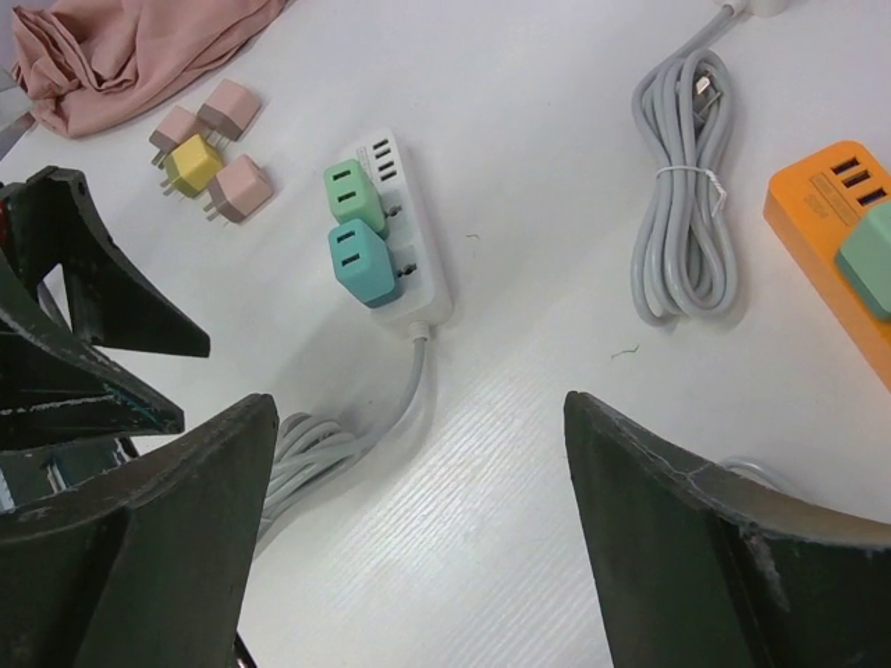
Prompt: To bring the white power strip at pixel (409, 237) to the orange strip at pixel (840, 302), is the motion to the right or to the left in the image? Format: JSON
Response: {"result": "right"}

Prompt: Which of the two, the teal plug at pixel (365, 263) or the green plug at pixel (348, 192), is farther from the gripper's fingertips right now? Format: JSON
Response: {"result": "green plug"}

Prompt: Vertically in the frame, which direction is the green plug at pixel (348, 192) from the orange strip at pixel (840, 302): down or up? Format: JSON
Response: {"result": "up"}

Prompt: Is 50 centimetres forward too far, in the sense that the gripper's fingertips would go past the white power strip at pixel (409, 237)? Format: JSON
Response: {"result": true}

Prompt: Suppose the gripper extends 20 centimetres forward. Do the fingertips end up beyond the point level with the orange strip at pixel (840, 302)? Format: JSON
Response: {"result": true}

